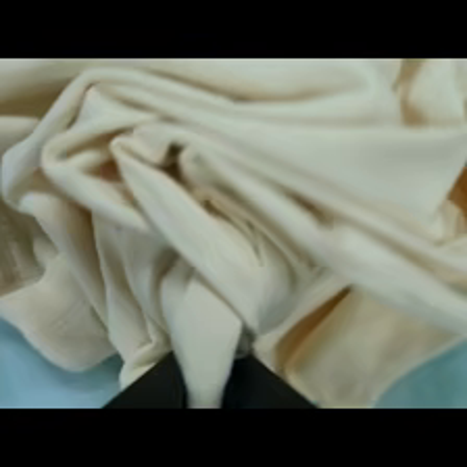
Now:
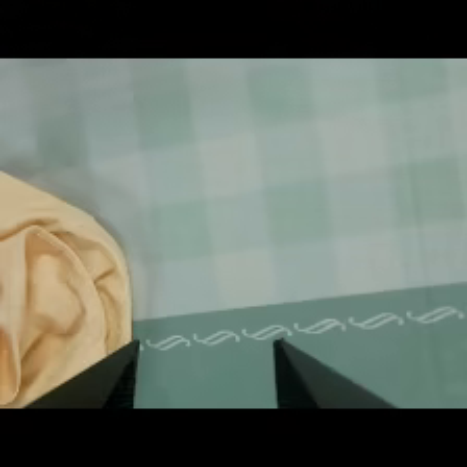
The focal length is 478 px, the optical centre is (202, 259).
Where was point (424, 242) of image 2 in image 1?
out of view
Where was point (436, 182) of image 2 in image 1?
out of view
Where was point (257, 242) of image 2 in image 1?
out of view
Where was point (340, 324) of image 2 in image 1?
out of view
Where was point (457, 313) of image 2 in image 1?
out of view
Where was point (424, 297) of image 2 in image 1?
out of view
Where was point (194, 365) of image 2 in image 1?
out of view
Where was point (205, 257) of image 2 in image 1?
out of view
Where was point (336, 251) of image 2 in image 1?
out of view
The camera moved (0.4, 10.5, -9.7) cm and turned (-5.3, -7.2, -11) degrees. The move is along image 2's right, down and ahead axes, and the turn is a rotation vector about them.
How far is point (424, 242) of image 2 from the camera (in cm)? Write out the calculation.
Match in image 1: out of view, so can't triangulate
Depth by eye ≈ 30.7 cm
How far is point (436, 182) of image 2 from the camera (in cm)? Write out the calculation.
Match in image 1: out of view, so can't triangulate
Depth by eye ≈ 30.3 cm
